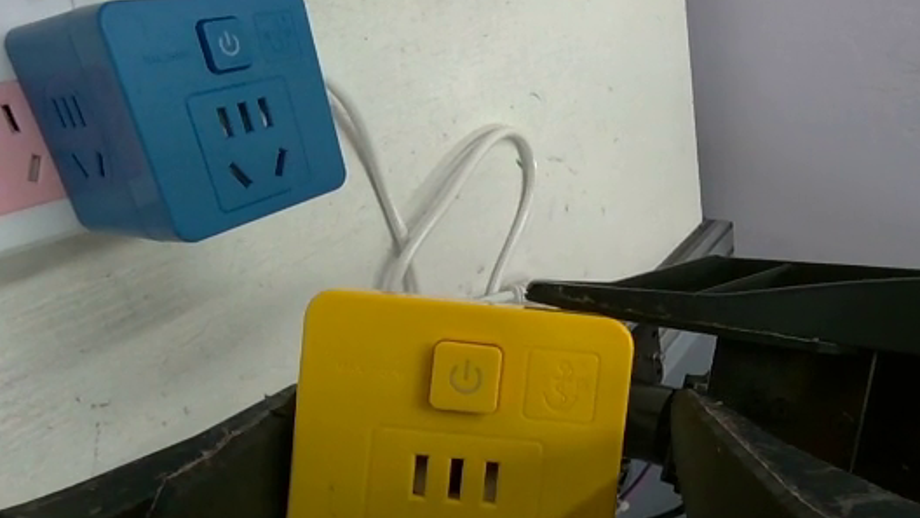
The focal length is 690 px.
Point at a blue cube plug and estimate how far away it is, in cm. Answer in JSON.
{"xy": [178, 105], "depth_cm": 17.0}
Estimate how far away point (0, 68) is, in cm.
18.7
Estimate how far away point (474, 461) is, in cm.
12.2
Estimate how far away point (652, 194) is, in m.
0.591
